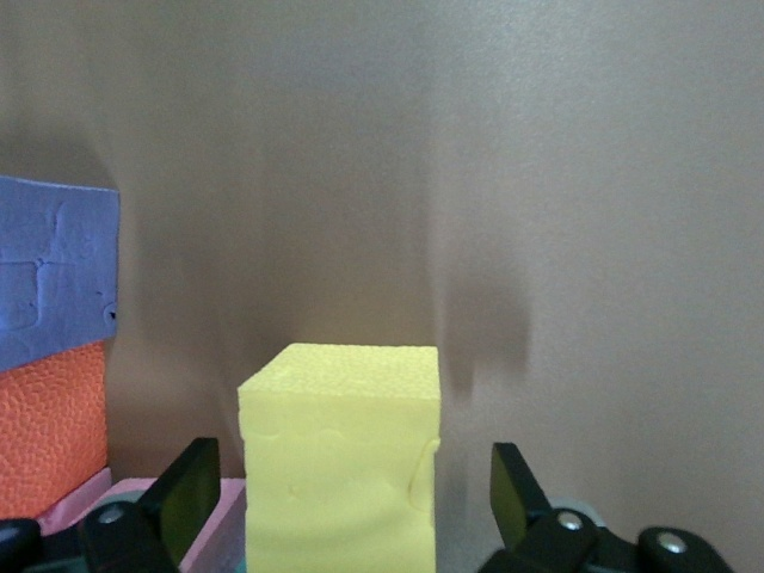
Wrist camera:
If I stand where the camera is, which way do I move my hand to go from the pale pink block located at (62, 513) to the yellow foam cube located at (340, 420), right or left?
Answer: Right
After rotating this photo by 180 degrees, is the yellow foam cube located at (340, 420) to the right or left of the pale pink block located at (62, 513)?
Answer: Left
